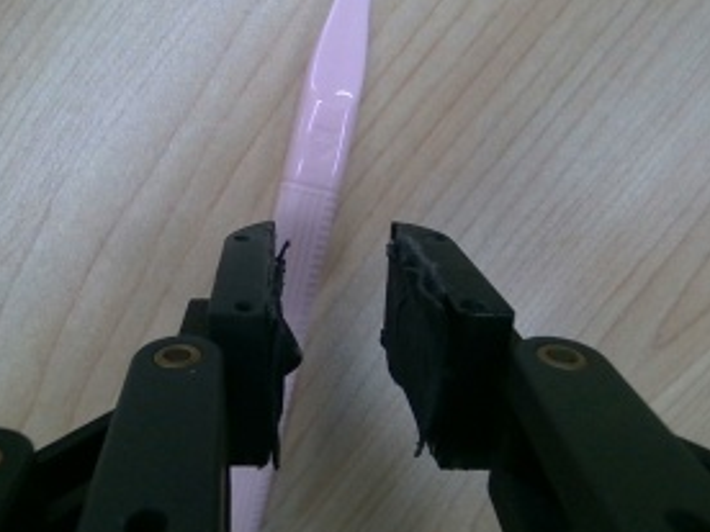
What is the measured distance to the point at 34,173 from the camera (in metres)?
0.109

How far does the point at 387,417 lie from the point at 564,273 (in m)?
0.053

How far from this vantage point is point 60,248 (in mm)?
112

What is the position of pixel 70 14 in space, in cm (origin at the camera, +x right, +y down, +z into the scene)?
(-5.8, -5.1, 10.6)

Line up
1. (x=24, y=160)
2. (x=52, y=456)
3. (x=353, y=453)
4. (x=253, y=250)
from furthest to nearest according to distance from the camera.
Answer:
(x=353, y=453)
(x=24, y=160)
(x=253, y=250)
(x=52, y=456)

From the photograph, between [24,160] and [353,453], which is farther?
[353,453]

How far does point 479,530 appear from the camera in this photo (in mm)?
143

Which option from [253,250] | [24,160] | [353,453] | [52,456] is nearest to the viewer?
[52,456]

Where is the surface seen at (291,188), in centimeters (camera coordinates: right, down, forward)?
(-1.4, -1.7, 11.9)

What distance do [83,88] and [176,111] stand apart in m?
0.020

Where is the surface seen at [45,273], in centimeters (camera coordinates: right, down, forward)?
(-6.7, 0.2, 11.2)

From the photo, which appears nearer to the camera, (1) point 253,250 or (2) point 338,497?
(1) point 253,250

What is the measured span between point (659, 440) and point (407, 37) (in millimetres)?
91

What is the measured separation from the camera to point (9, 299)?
0.111 m

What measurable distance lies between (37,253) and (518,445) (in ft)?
0.325

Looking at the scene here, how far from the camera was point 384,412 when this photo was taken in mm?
133

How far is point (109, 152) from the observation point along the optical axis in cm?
11.2

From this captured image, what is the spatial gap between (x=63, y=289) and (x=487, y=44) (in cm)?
10.6

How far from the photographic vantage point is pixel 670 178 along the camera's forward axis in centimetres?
13.9

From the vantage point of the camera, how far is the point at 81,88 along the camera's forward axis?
0.356 feet

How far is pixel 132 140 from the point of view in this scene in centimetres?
11.2

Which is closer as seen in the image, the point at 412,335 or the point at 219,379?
the point at 219,379

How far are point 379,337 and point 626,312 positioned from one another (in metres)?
0.060
